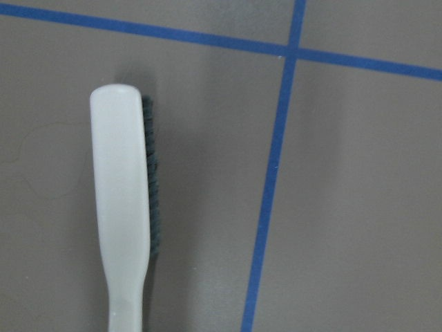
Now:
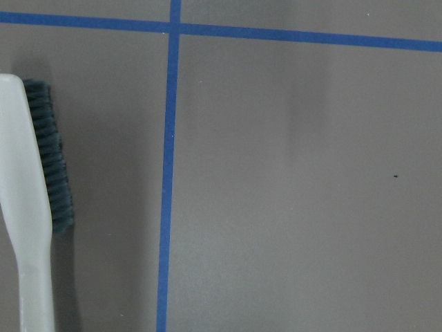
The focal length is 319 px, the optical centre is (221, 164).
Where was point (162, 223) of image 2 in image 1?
[254, 261]
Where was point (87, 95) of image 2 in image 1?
[190, 115]
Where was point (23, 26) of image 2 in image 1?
[133, 36]
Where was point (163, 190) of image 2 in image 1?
[259, 225]
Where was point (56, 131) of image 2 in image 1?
[154, 150]
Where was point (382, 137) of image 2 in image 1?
out of view
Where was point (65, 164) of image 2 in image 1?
[158, 186]
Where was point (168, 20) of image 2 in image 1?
[286, 43]
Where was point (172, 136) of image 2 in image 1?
[276, 167]
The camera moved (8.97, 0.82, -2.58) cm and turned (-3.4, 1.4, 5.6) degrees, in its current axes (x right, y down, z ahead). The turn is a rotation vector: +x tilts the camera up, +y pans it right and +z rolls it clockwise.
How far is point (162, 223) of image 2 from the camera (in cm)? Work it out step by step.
Same point in image 1: (254, 261)
Lens distortion: small
With the camera's turn undone = (254, 261) rotated by (3.4, -1.4, -5.6) degrees = (254, 237)
Disparity in x = 254 − 162 = 92 px
Pixels from centre = 254 − 221 = 33 px
Depth = (focal length × move right − pixels from centre × move ahead) ÷ disparity = (319 × 8.97 − 33 × (-2.58)) ÷ 92 = (2861.43 − (-85.14)) ÷ 92 = 2946.57 ÷ 92 = 32.0 cm
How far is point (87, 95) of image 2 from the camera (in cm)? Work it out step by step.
Same point in image 1: (190, 115)
Lens distortion: small
With the camera's turn undone = (190, 115) rotated by (3.4, -1.4, -5.6) degrees = (176, 99)
Disparity in x = 176 − 87 = 89 px
Pixels from centre = 176 − 221 = -45 px
Depth = (focal length × move right − pixels from centre × move ahead) ÷ disparity = (319 × 8.97 − (-45) × (-2.58)) ÷ 89 = (2861.43 − 116.1) ÷ 89 = 2745.33 ÷ 89 = 30.8 cm
